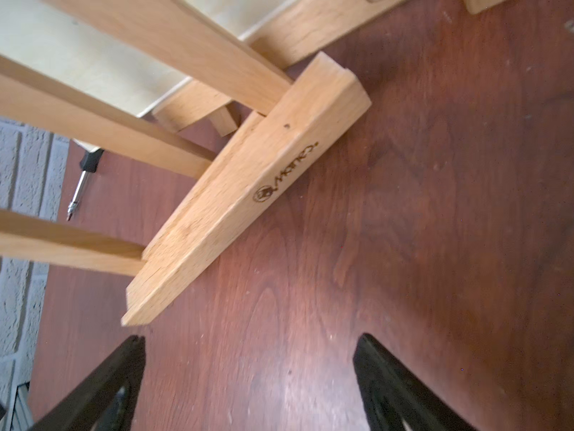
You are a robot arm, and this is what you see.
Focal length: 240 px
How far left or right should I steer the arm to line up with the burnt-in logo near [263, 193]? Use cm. 0.5 to the right
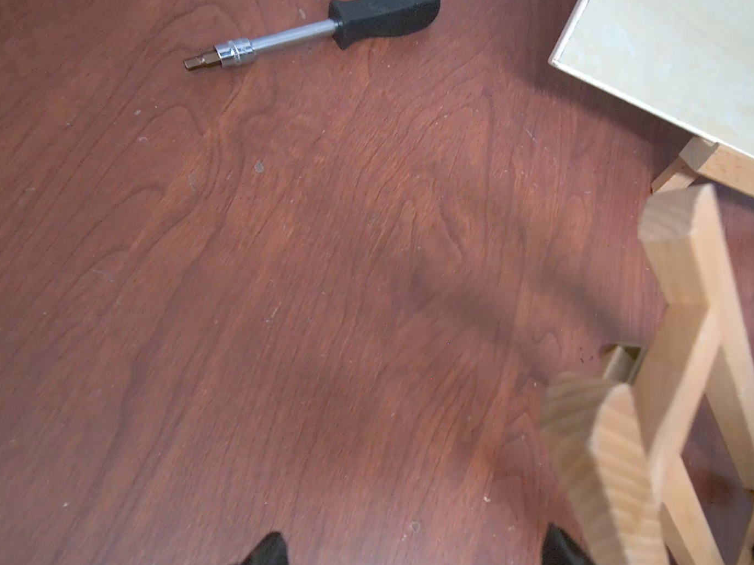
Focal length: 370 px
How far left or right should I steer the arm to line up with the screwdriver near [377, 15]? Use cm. 2.8 to the left
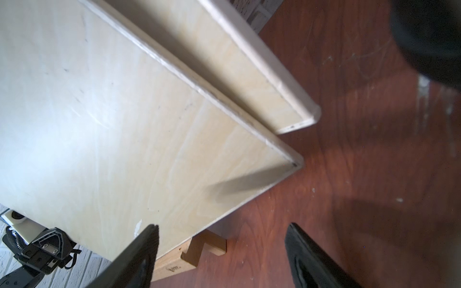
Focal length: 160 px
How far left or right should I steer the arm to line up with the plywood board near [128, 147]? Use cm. 6.2 to the left
